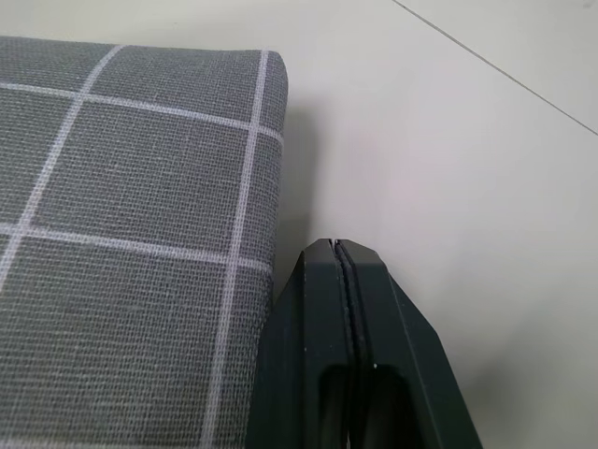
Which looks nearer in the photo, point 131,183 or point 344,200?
point 131,183

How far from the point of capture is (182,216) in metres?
0.08

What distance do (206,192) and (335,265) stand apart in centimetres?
3.4

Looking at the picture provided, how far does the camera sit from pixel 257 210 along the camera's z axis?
0.09 m

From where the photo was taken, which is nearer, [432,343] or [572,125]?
[432,343]

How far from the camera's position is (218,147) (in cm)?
9.0

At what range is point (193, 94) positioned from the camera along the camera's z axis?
0.10m

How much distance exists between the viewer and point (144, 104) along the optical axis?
92mm

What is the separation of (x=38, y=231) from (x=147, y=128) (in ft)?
0.11

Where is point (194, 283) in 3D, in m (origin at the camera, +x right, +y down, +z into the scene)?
(-0.020, 0.012, 0.075)

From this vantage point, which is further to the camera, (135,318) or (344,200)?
(344,200)

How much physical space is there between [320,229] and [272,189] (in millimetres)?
25

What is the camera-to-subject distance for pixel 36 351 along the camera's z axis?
0.221 feet

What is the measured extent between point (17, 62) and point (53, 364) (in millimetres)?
80

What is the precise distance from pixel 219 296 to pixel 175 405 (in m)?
0.02

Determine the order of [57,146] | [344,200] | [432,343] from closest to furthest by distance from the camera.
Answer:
[432,343], [57,146], [344,200]

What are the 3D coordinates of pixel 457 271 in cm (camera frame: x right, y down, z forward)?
(4.7, 1.4, 10.7)

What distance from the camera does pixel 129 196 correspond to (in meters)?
0.08

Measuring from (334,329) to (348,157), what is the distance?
7.6 centimetres

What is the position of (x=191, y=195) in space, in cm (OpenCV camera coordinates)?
(-2.4, -0.7, 8.4)

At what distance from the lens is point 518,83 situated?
0.15 meters

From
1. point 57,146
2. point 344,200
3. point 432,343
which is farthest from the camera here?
point 344,200

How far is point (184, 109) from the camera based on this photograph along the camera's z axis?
9.3cm
